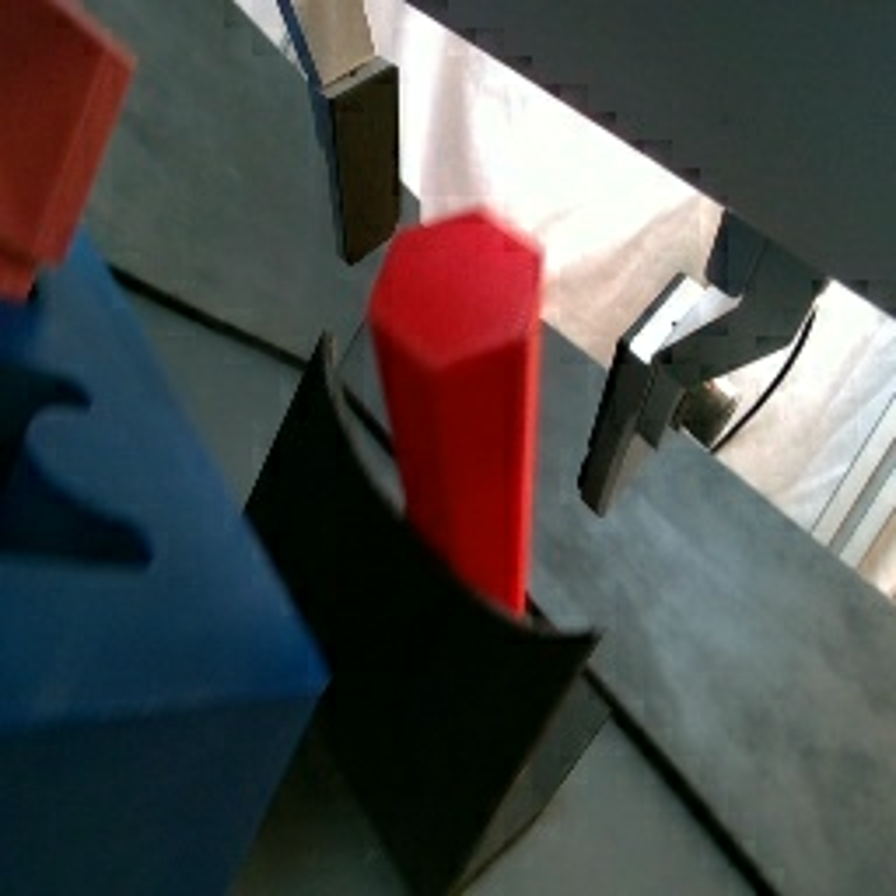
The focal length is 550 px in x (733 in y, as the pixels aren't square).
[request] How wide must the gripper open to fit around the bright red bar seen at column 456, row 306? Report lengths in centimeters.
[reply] Somewhere near 3.4 centimeters.
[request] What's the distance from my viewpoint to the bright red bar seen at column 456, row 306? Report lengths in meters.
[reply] I'd say 0.118 meters.
